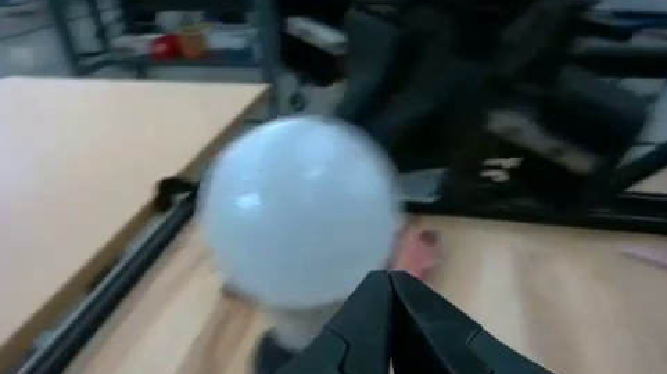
Q: Checking: how far is the spot at (448, 335) from my camera right now?
A: approximately 69 mm
Q: hey which is further back, the spot at (174, 244) or the spot at (60, 115)
A: the spot at (60, 115)
Q: Which one is more in the foreground, the spot at (345, 312) or the spot at (122, 53)?
A: the spot at (345, 312)
Q: Range to the spot at (72, 345)?
A: approximately 426 mm
Q: What's the depth to the spot at (451, 22)?
A: approximately 202 mm
